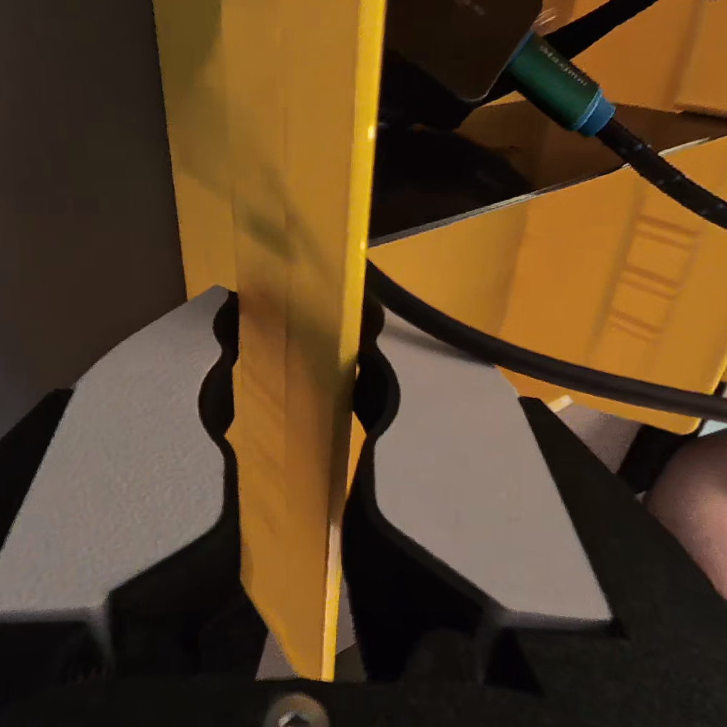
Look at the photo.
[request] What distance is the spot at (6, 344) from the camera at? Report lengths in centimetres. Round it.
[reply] Approx. 16 centimetres
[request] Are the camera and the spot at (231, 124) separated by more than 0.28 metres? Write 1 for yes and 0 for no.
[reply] 0
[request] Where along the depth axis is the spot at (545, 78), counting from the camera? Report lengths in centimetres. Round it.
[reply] Approx. 14 centimetres
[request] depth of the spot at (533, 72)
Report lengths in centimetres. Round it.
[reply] Approx. 14 centimetres
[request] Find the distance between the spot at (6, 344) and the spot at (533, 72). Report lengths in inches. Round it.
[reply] Approx. 6 inches
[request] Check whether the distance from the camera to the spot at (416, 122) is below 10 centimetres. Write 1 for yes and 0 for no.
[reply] 0
